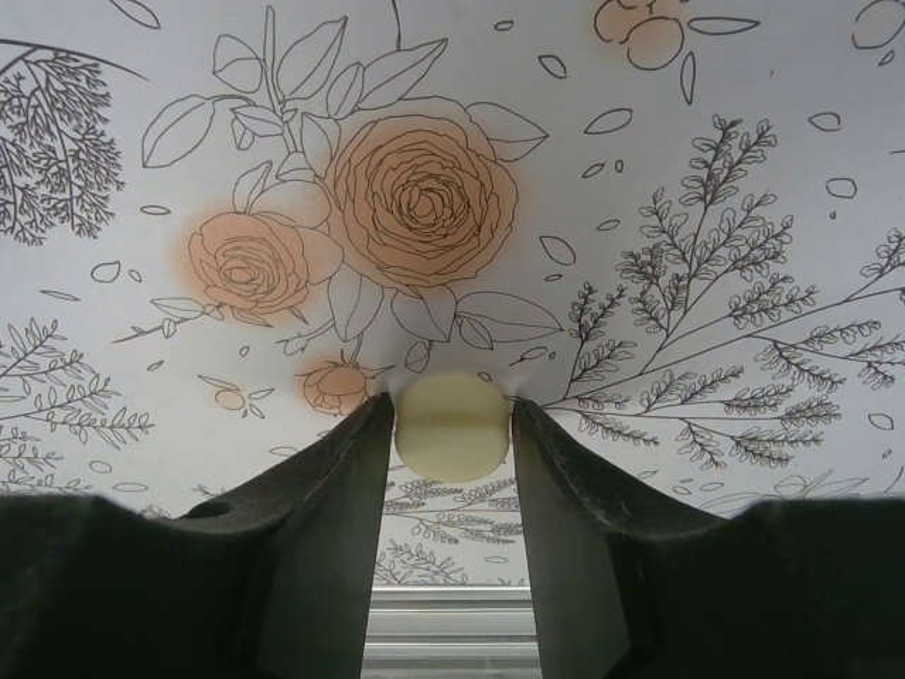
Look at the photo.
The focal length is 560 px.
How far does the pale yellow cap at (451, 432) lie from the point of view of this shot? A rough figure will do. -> Maybe 14 centimetres.
